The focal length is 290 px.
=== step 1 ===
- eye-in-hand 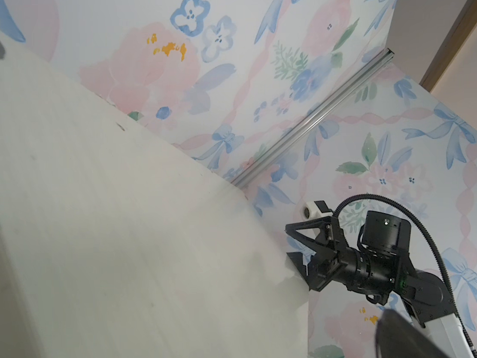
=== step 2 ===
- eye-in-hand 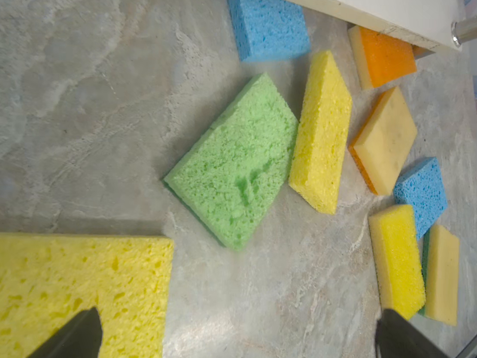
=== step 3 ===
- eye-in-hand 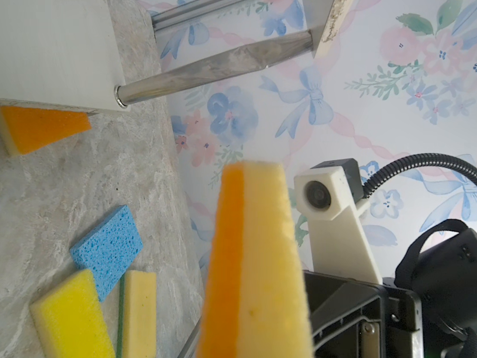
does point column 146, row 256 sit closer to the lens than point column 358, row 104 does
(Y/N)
Y.
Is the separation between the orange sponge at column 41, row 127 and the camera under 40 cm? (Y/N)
Y.
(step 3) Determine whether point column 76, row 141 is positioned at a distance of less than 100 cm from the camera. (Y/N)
Y.
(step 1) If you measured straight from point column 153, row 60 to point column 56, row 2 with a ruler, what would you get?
14.1 cm.
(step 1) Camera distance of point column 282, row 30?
53.7 cm.
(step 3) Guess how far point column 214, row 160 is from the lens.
78.6 cm.
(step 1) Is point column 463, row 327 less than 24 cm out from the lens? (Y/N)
N.
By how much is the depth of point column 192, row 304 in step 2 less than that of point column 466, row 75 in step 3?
43.9 cm.
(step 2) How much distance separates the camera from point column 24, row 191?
15.1 cm.
